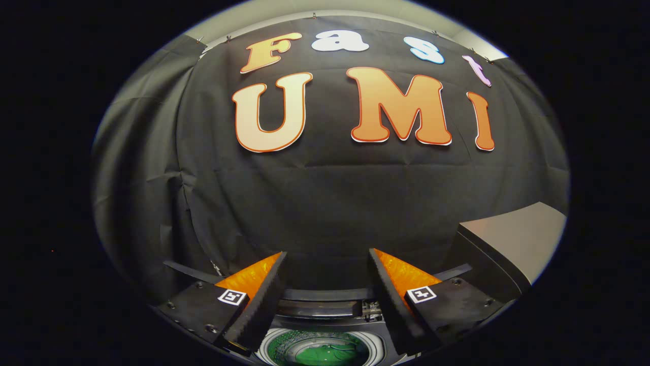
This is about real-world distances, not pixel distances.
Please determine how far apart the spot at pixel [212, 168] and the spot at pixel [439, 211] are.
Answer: 0.909 m
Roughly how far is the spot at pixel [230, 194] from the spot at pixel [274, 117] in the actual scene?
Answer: 0.376 m
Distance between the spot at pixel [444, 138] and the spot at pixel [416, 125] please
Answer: 0.118 m
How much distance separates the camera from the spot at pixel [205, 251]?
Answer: 0.571 m
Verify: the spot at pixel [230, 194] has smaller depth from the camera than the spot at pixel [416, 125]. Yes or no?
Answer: no
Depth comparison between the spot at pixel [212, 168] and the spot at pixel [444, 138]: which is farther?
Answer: the spot at pixel [212, 168]
